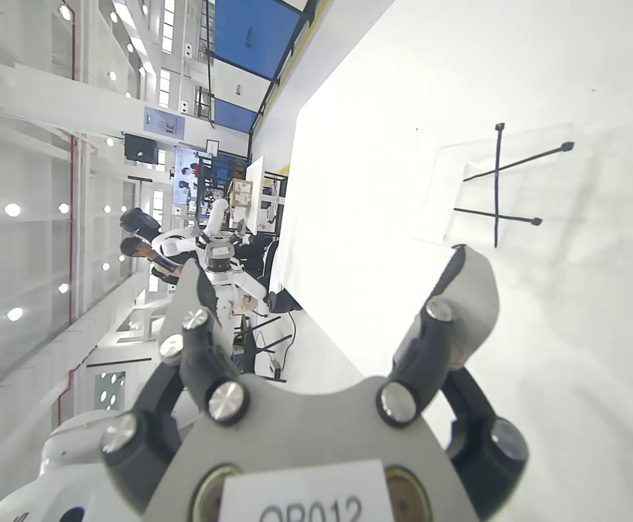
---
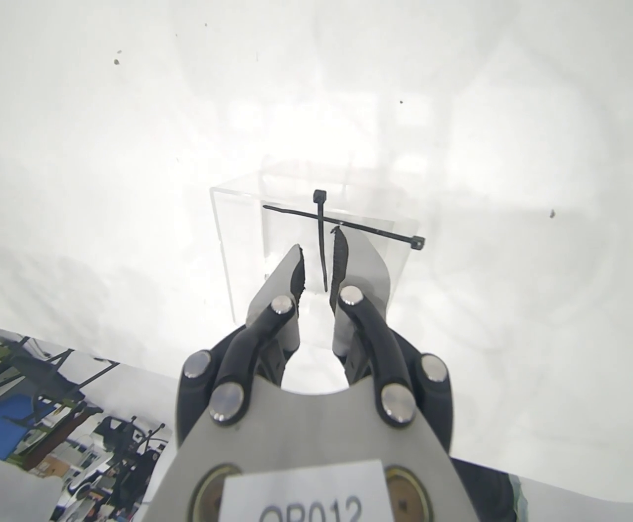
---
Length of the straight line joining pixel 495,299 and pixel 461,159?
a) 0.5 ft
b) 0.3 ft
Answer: b
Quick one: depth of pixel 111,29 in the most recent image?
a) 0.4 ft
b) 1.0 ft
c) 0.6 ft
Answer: a
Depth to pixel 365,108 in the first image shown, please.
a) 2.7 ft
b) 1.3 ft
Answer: b
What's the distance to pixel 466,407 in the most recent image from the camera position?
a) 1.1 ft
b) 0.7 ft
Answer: b
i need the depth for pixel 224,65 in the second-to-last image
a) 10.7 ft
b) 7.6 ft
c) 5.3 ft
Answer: a
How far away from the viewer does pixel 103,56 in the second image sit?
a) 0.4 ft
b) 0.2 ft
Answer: a
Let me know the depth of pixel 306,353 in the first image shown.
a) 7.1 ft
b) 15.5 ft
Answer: a
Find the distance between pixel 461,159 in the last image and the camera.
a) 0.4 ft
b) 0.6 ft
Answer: a
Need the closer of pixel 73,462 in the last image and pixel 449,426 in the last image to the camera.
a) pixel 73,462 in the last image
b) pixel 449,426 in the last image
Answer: b
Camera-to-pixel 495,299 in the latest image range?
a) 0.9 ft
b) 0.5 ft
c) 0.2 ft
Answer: b
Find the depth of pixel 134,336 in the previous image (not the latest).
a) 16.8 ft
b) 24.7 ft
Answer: a
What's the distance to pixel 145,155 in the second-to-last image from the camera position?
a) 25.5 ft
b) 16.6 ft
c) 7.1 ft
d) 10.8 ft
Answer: b
